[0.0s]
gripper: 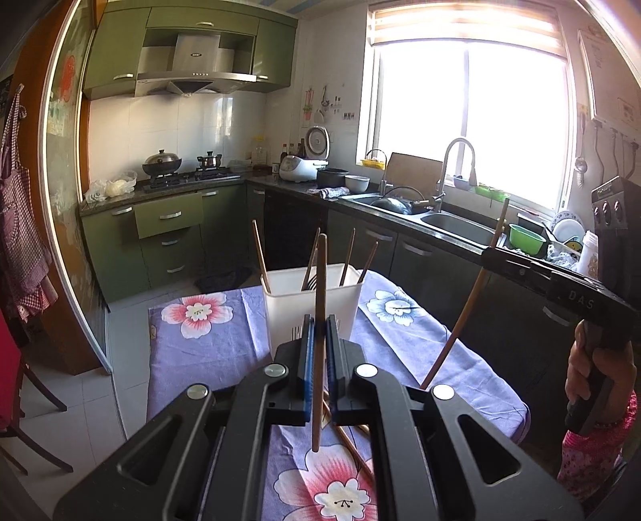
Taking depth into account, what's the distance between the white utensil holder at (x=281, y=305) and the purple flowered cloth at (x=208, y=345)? 20.7 centimetres.
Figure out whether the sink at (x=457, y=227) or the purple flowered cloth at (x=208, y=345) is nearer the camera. The purple flowered cloth.
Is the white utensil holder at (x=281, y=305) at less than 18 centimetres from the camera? No.
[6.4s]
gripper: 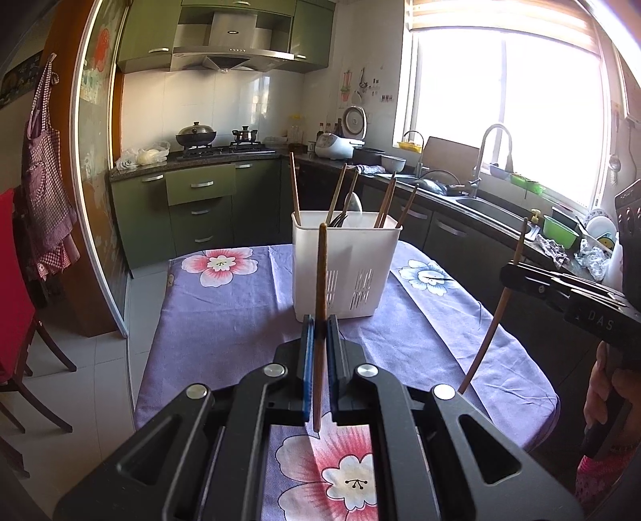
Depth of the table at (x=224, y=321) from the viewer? 35.6 centimetres.
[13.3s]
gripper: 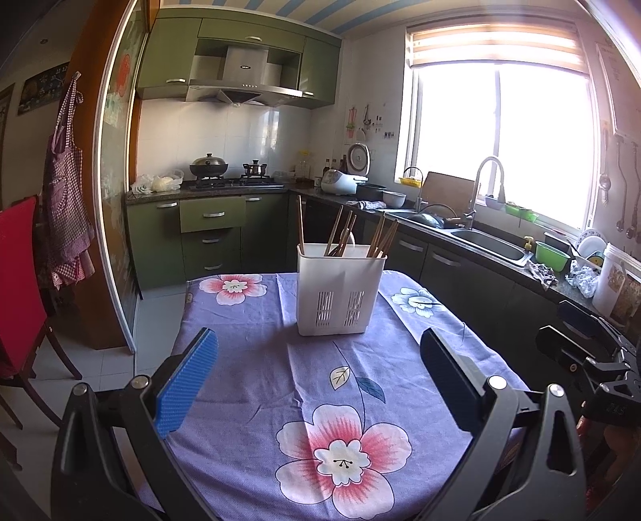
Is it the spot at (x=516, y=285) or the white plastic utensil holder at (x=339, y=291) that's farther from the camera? The spot at (x=516, y=285).
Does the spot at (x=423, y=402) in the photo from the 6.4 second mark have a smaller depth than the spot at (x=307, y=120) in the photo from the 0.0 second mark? Yes.
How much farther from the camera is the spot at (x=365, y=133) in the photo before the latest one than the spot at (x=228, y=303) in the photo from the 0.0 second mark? 102.3 centimetres.
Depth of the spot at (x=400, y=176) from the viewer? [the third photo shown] 172.5 centimetres.
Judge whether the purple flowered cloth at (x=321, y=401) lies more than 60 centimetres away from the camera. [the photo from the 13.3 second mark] No.
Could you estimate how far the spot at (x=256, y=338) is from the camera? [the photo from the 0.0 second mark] 44.5 centimetres.
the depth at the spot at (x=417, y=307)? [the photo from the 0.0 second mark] 55.8 centimetres.
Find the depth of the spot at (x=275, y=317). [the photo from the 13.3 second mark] 48.0 centimetres.
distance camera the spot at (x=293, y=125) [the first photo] 195.8 centimetres.
